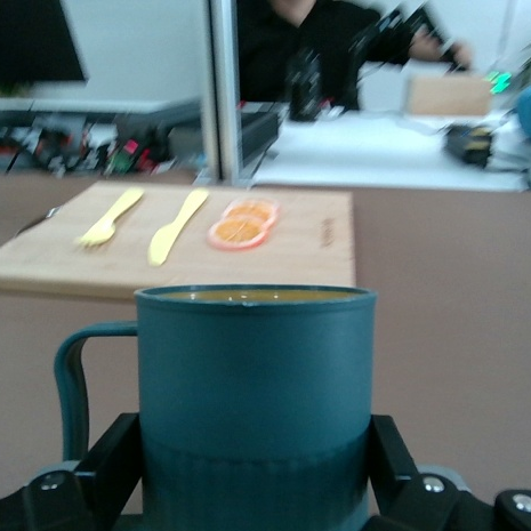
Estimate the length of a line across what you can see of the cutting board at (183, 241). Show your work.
Real size ≈ 33.2 cm
Edges: (14, 237), (353, 246)
Size in the image = sqrt((353 - 14)^2 + (246 - 237)^2) = 339 px
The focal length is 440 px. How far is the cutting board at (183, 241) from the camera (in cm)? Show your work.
Depth = focal length * real size / size in the image = 440 * 33.2 / 339 = 43.1 cm
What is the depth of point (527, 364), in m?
0.291
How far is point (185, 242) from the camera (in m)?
0.419
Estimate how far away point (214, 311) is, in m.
0.110
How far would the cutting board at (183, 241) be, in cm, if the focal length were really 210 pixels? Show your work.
Depth = focal length * real size / size in the image = 210 * 33.2 / 339 = 20.6 cm
